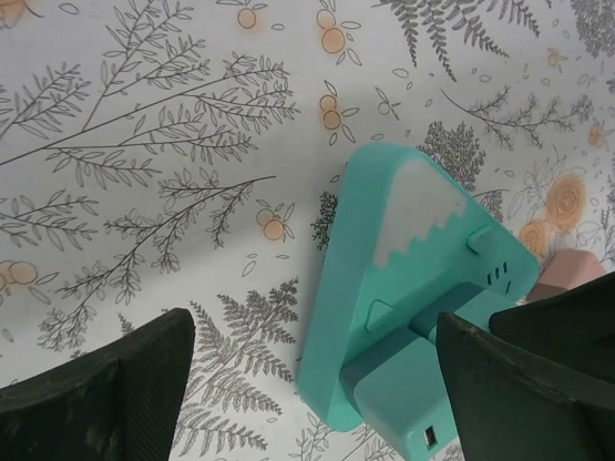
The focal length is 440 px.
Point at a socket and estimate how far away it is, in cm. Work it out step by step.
Position in the image: (402, 253)
Edges: (338, 430), (460, 185)
Apparent size = sqrt((460 - 338)**2 + (430 - 185)**2) = 274 px
Physical size ~ 12.7 cm
Distance from the camera = focal length * physical size / apparent size = 440 * 12.7 / 274 = 20.4 cm
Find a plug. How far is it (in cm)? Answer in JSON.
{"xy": [402, 408], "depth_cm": 16.6}
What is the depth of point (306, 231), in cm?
21.7
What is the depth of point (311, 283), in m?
0.22
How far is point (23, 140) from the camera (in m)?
0.16
